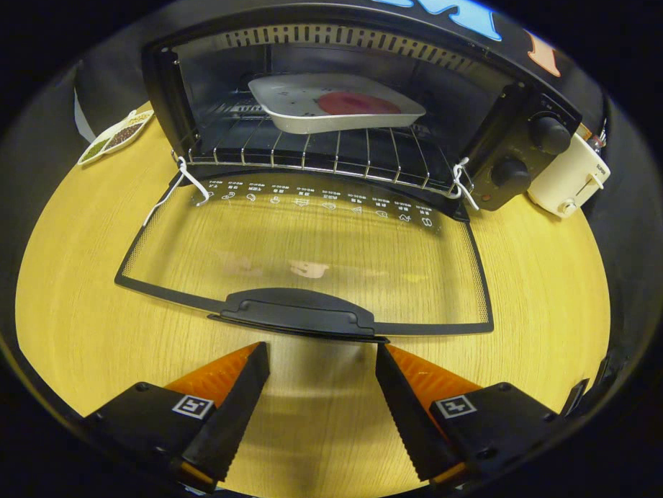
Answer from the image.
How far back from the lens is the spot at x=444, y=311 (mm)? Around 172 mm.
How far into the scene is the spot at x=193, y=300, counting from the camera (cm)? Somewhere near 11.0 cm.
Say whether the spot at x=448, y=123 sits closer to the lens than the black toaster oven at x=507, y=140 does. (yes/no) no
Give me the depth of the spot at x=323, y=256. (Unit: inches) Around 7.2 in.
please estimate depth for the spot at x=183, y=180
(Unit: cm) Close to 15.2 cm.
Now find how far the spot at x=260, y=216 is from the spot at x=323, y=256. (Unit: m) Just about 0.068 m.
